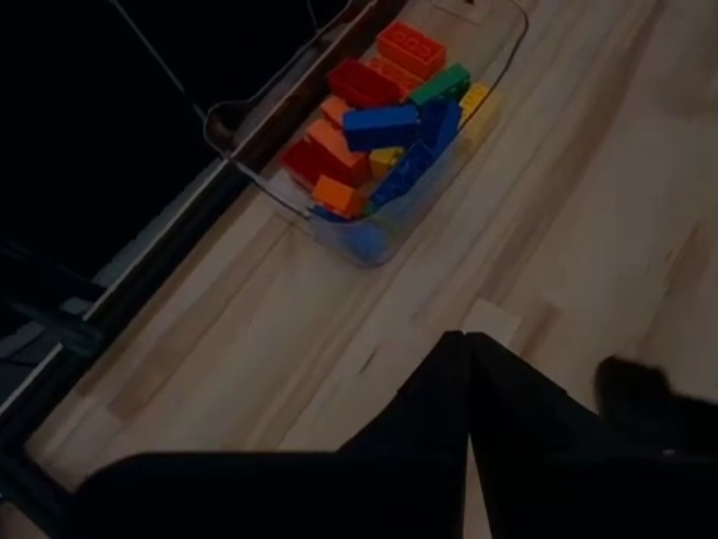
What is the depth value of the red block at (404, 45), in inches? Depth: 19.9 in.
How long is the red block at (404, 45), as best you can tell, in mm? About 77 mm, I think.
